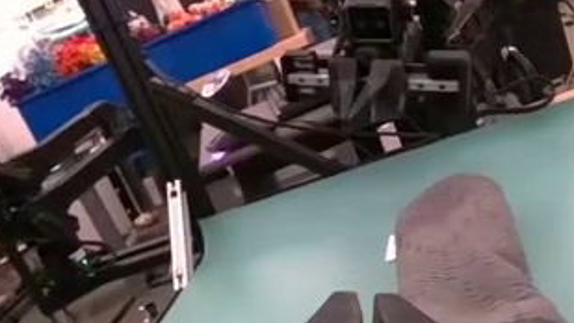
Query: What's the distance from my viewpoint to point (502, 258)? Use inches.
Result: Its depth is about 15.9 inches.
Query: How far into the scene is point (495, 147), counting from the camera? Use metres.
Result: About 0.755 metres.
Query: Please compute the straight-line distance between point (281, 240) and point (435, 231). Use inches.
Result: I'd say 12.5 inches.
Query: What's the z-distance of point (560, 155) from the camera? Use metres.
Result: Roughly 0.651 metres from the viewpoint.
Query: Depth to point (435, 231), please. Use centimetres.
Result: The depth is 45.7 centimetres.
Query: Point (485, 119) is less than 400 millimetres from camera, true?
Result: No
